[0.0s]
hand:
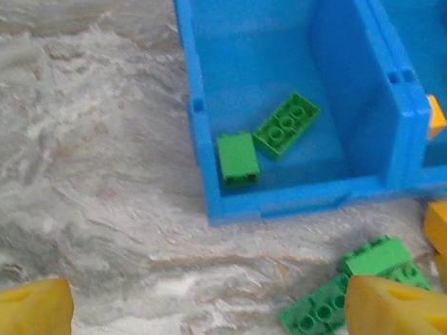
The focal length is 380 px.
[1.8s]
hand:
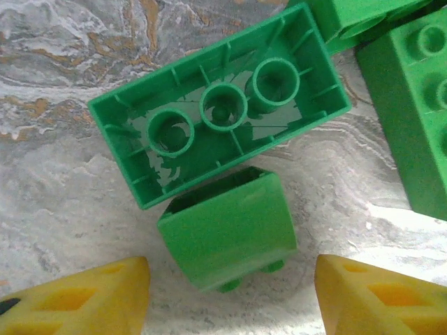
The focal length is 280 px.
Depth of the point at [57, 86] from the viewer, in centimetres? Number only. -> 9.1
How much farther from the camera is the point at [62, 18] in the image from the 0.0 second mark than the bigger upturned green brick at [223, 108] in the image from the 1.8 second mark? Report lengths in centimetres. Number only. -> 36.0
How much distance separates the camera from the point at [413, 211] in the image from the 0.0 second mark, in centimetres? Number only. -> 35.2
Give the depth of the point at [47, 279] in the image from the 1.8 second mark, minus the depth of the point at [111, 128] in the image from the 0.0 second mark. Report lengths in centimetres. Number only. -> -29.5
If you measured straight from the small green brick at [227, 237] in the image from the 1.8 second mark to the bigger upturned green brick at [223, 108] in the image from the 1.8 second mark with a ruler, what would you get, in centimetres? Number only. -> 4.5
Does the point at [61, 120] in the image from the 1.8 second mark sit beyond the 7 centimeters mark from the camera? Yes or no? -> yes
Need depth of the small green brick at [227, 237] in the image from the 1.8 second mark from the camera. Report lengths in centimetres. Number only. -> 6.9
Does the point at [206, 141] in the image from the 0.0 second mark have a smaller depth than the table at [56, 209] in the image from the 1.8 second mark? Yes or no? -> no
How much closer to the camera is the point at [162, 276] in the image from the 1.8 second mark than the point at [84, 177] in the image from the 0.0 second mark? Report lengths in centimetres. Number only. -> 27.1
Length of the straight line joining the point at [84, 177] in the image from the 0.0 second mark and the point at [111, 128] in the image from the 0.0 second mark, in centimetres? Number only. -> 5.9
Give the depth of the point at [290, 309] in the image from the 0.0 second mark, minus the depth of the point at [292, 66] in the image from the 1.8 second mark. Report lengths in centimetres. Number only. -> 22.7
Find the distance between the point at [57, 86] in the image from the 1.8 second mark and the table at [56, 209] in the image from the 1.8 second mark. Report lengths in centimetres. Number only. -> 4.2
